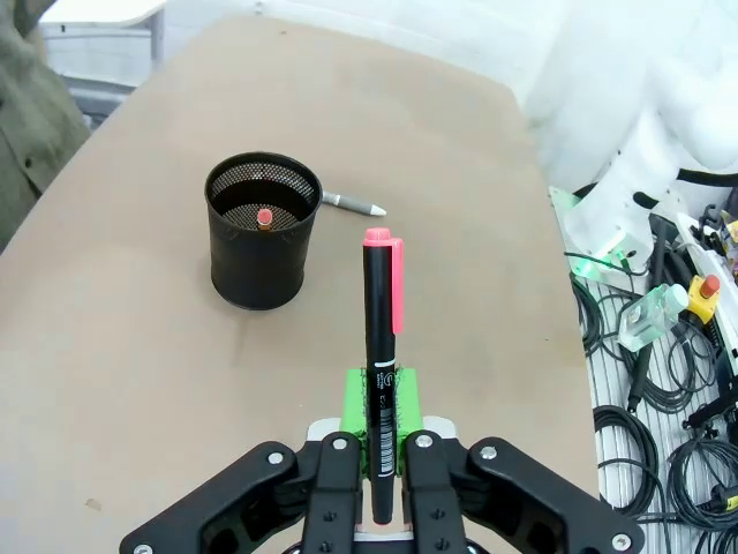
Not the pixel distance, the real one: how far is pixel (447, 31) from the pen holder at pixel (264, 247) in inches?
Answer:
58.7 inches
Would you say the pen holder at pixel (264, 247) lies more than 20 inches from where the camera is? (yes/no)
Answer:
No
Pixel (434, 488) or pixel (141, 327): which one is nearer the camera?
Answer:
Pixel (434, 488)
